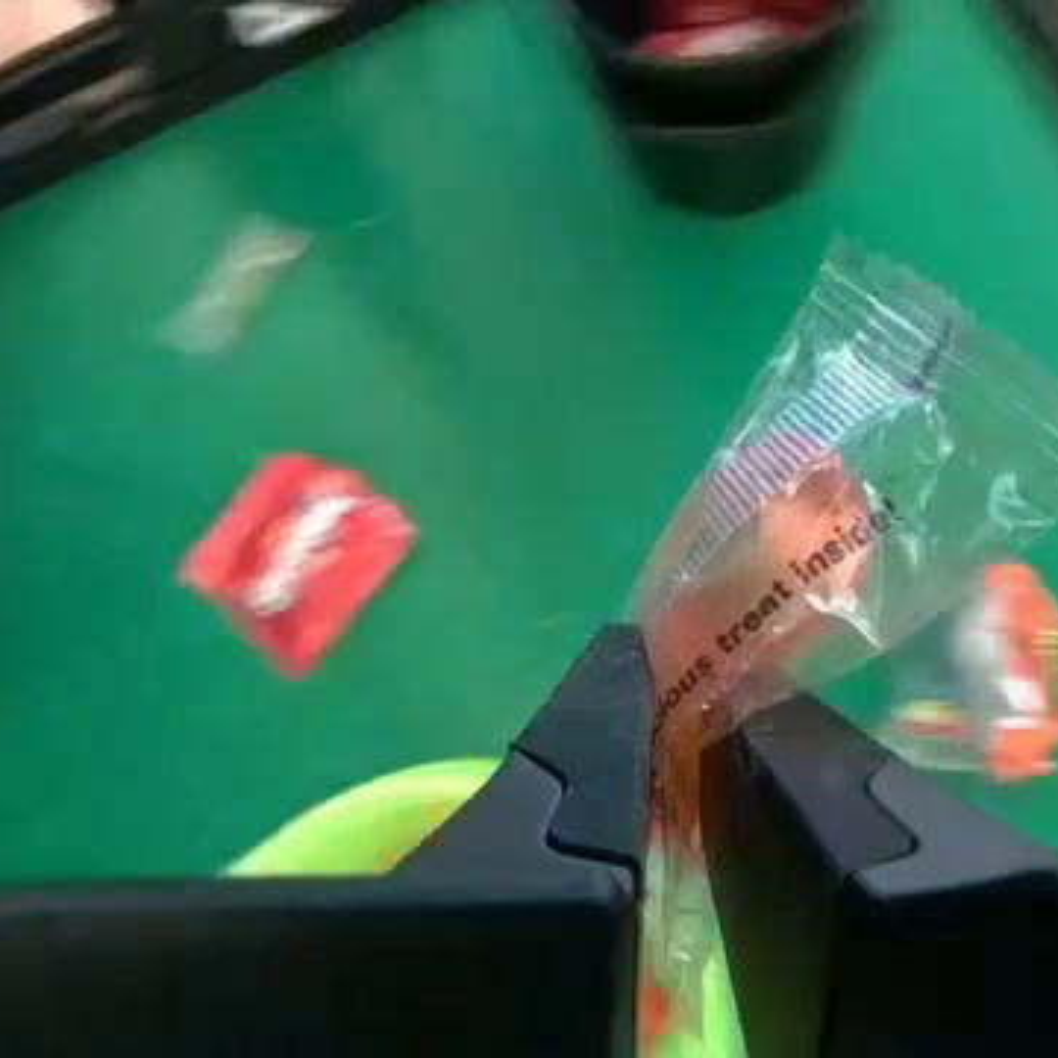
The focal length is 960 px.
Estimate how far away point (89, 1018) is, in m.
0.037
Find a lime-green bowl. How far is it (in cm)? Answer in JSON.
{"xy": [368, 824], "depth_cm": 28.6}
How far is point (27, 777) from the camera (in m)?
0.413
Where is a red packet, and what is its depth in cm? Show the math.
Pixel: (304, 545)
Endpoints: (239, 622), (359, 478)
Apparent size = √((359 - 239)² + (622 - 478)²) = 187 px
Physical size ≈ 8.2 cm
Depth = focal length · physical size / apparent size = 960 · 8.2 / 187 = 42.1 cm
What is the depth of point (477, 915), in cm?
3.5
